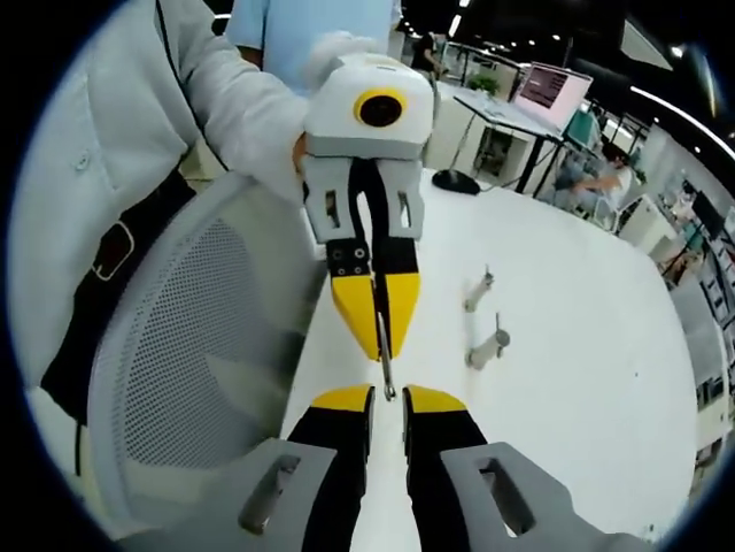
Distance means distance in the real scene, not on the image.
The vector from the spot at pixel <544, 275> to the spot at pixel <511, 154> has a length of 199.1 centimeters.
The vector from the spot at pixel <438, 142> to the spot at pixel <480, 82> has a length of 150.6 centimeters.
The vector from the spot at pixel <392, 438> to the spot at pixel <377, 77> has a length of 28.0 centimeters.
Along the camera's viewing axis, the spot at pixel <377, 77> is 9.0 centimeters out.
